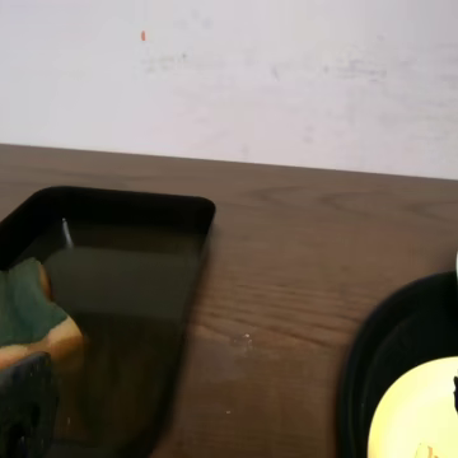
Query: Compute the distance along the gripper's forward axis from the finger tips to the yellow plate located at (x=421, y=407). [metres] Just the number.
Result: 0.119
